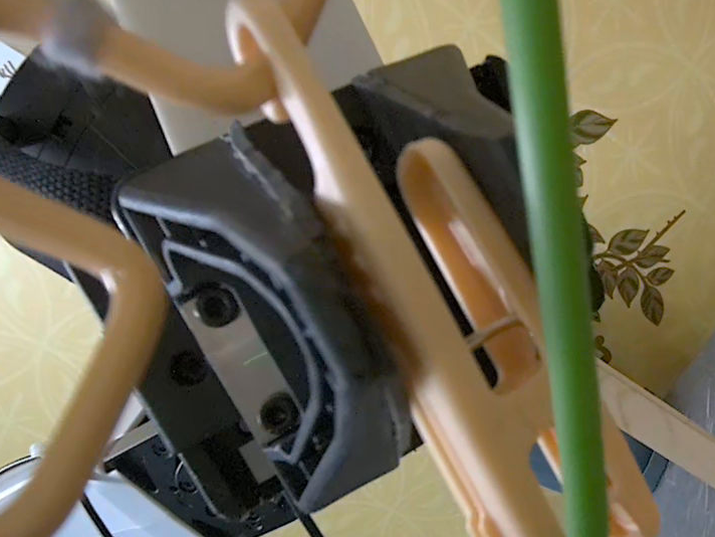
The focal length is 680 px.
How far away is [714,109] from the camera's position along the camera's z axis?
59.0 cm

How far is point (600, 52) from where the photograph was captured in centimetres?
59.8

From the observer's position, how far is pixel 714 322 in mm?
646

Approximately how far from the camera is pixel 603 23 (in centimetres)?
59.0
